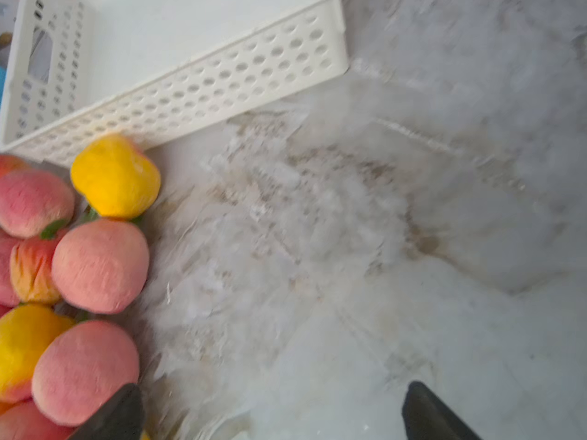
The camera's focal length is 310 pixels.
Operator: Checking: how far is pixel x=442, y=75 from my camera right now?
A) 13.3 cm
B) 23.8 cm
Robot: B
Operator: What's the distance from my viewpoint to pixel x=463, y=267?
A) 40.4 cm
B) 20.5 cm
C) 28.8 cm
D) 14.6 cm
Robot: B
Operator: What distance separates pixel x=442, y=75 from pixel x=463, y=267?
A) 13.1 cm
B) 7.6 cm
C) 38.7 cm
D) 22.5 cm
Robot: A
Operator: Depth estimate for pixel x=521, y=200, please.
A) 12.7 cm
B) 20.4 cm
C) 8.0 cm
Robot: B
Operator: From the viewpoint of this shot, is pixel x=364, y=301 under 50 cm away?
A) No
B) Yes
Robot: B
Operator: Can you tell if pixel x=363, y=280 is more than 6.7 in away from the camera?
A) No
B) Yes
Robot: B
